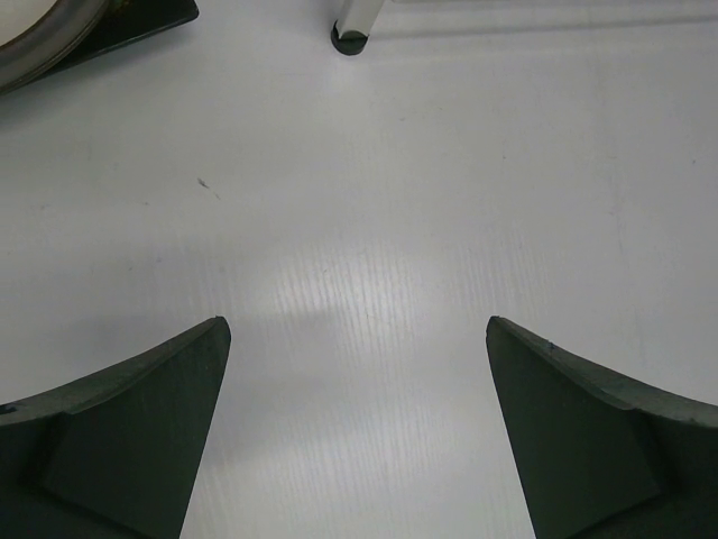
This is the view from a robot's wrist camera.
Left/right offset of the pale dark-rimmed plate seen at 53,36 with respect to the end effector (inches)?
left by 5.7
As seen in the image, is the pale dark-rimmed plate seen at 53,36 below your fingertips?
no
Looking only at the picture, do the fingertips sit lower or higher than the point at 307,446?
higher
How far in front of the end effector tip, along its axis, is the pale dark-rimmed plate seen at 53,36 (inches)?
5.3
